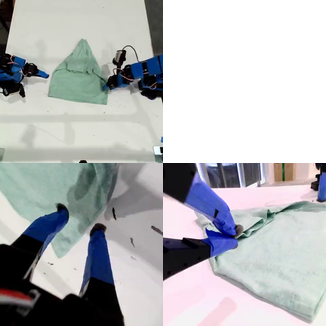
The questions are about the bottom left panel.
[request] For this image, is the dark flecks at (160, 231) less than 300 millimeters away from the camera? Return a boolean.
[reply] True
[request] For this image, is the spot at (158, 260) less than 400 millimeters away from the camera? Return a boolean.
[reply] True
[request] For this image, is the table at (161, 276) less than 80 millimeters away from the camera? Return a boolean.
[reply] False
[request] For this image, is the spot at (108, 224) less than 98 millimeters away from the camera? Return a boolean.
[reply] False
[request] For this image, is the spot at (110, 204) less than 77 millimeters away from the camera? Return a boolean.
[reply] False
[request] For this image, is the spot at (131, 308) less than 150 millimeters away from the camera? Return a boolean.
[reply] False
